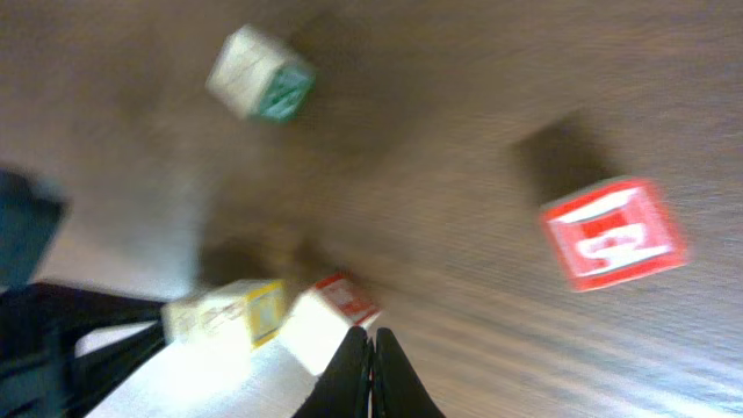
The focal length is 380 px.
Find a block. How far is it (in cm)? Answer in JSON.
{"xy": [261, 77], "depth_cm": 17.4}
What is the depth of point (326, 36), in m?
0.19
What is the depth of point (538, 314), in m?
0.16
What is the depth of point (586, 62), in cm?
14.6
